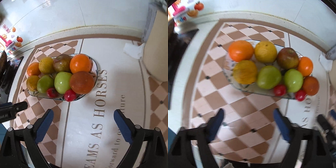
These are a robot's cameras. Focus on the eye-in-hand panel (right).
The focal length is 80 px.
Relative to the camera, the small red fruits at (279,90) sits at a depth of 171mm.
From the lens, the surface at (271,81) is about 166mm away.
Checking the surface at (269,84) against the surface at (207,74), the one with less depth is the surface at (269,84).
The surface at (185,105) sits 187mm from the camera.
